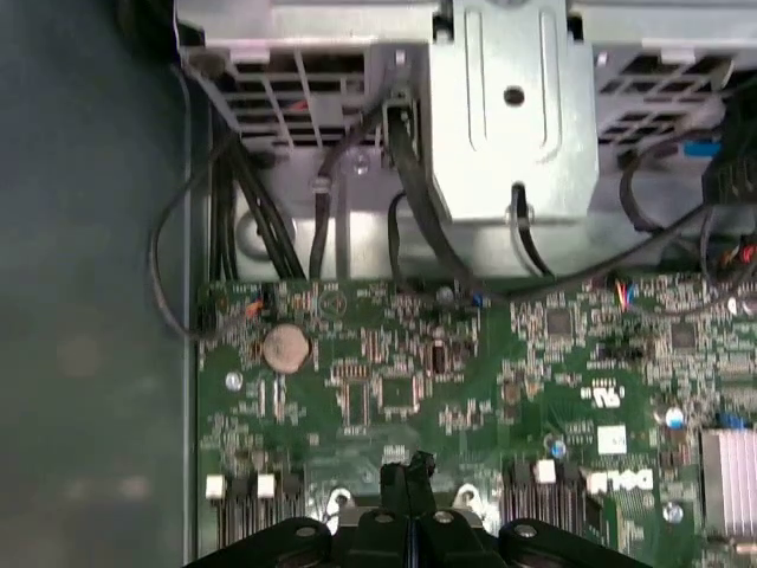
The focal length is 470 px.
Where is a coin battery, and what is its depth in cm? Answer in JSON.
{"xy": [285, 346], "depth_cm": 20.4}
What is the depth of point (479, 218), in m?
0.133
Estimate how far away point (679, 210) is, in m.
0.233
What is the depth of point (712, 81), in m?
0.159
